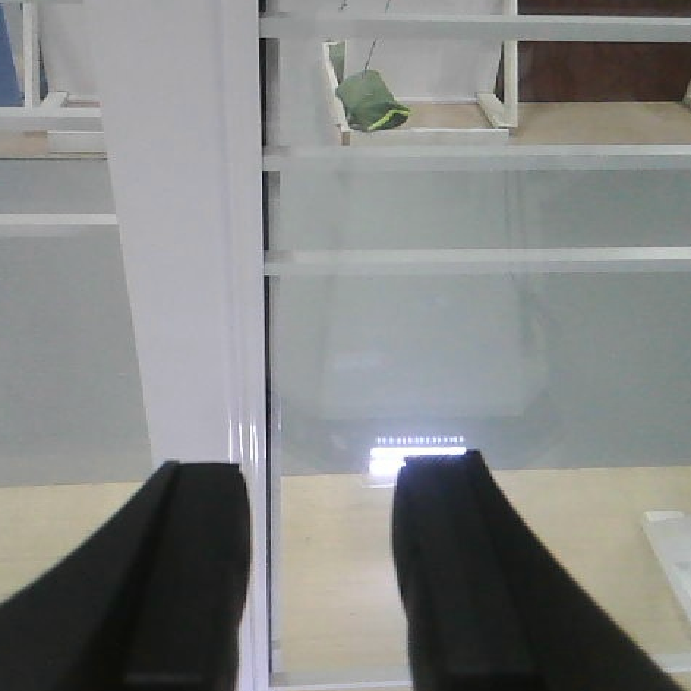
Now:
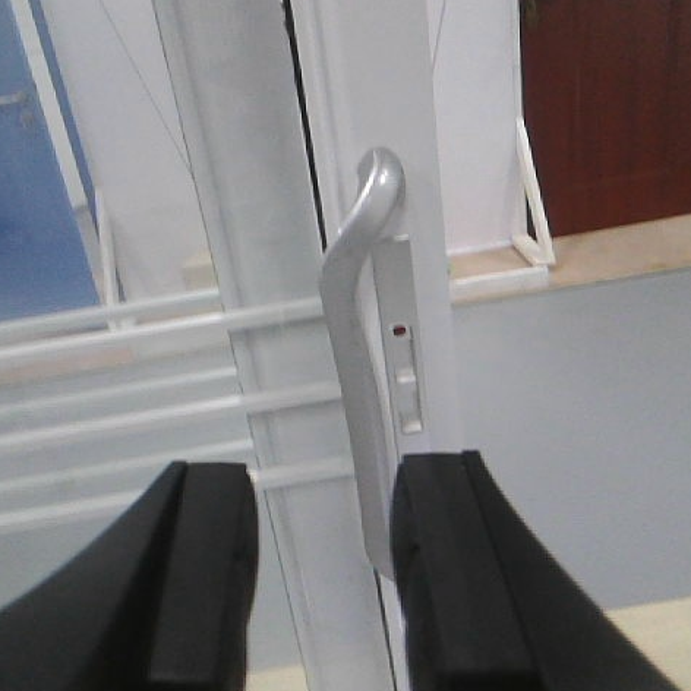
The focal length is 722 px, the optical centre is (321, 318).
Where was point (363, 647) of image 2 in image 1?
[263, 470]
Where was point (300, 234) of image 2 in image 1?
out of view
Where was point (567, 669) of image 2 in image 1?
on the gripper
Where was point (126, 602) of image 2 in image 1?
on the gripper
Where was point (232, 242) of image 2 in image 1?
out of view
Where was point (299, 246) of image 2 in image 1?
out of view
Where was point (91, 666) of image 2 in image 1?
on the gripper
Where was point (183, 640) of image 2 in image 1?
on the gripper
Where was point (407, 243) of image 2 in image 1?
out of view
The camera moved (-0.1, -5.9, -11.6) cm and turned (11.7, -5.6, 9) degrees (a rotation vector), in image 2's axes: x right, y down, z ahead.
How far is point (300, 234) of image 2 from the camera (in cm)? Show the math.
Same point in image 1: out of view, so can't triangulate
Depth by eye ≈ 48.9 cm
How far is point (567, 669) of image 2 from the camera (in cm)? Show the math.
Same point in image 1: it moves with the camera, so can't triangulate
Depth by eye ≈ 6.9 cm
